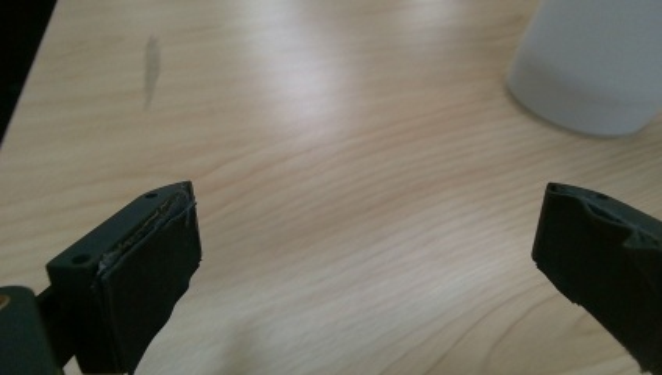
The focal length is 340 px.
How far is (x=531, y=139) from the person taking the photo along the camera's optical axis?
19.2 centimetres

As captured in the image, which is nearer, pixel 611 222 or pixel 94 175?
pixel 611 222

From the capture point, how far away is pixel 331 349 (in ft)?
0.392

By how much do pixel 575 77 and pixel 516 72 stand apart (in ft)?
0.120

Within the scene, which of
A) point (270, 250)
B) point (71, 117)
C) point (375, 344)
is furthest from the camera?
point (71, 117)

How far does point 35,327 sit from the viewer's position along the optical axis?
5.0 cm

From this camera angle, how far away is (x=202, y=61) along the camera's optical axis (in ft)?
0.759

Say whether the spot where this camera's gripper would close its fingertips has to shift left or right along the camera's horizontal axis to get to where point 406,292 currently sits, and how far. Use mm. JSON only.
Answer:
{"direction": "right", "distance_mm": 20}

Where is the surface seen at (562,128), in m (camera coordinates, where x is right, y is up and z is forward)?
(0.138, 0.035, 0.200)

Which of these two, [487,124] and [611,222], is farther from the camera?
[487,124]

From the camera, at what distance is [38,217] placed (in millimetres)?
146

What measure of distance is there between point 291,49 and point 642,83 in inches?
8.21

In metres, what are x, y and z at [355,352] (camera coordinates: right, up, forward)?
(0.009, -0.058, 0.119)

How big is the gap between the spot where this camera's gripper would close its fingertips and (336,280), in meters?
0.043

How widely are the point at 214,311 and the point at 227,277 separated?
1.4 cm

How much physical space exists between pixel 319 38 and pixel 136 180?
17.1cm

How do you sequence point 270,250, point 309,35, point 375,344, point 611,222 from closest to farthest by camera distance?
point 611,222 → point 375,344 → point 270,250 → point 309,35

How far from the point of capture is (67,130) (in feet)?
0.591

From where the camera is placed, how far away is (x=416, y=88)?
0.220m

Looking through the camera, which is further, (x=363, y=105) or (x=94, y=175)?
(x=363, y=105)

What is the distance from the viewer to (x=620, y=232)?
0.067 m

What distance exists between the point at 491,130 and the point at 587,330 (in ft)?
0.368

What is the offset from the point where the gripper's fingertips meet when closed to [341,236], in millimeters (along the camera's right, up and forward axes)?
(-5, -19, 37)

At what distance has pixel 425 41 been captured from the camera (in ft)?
0.857

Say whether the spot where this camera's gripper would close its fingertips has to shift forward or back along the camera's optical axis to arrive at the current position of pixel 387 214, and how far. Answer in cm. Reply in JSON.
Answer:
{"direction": "forward", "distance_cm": 4.5}

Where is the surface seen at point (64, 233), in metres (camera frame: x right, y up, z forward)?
(-0.113, -0.019, 0.142)

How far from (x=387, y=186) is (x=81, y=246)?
0.423 feet
